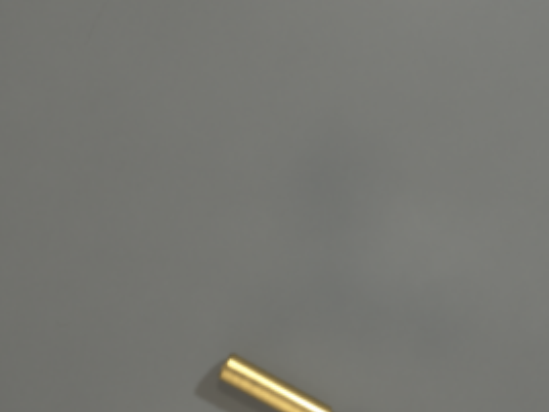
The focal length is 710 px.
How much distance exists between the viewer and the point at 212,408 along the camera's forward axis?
0.243 metres

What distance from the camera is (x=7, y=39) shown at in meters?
0.244

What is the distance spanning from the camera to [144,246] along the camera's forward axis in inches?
9.55

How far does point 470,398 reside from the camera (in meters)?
0.235

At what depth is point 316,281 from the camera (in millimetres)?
238

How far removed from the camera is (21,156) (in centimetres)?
24.5

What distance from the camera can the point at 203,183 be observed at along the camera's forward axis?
9.45 inches

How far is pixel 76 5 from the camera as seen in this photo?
241mm
